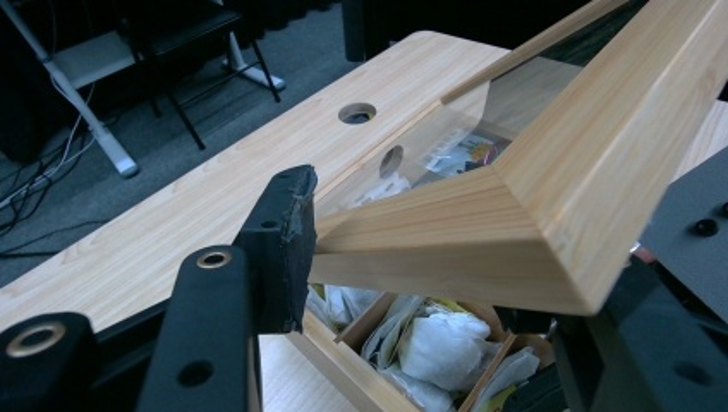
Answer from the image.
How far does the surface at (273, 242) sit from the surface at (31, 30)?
Approximately 77.1 inches.
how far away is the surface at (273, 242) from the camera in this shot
I'd estimate 3.2 inches.
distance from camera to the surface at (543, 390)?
About 6.5 inches from the camera.
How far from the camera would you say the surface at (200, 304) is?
2.4 inches.
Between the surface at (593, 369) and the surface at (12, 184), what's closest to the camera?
Closer: the surface at (593, 369)
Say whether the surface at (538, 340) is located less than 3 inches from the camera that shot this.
no
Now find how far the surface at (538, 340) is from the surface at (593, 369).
About 5.5 inches, straight-line.
